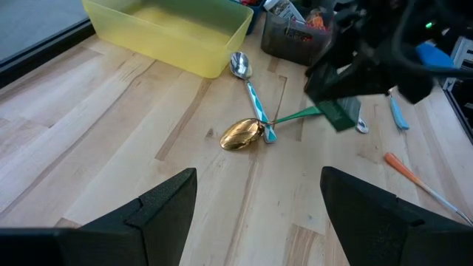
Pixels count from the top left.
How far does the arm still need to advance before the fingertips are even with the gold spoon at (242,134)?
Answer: Along where the gripper points, the separation between its tips and the gold spoon at (242,134) is 8.1 inches.
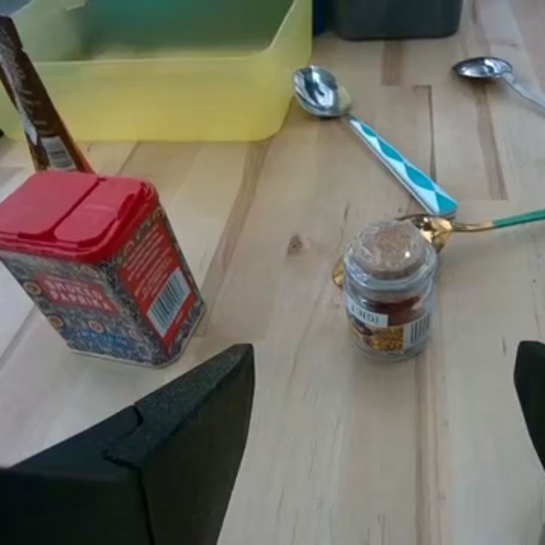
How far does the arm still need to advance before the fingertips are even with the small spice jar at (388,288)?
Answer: Along where the gripper points, the separation between its tips and the small spice jar at (388,288) is 3.4 inches.
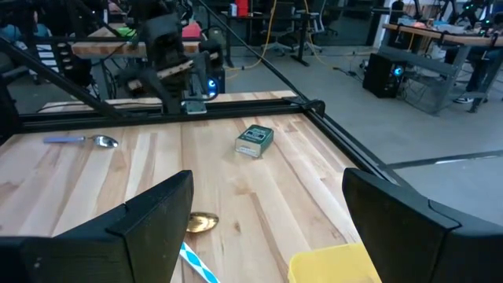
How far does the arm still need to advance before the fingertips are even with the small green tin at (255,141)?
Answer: Along where the gripper points, the separation between its tips and the small green tin at (255,141) is 16.3 inches.
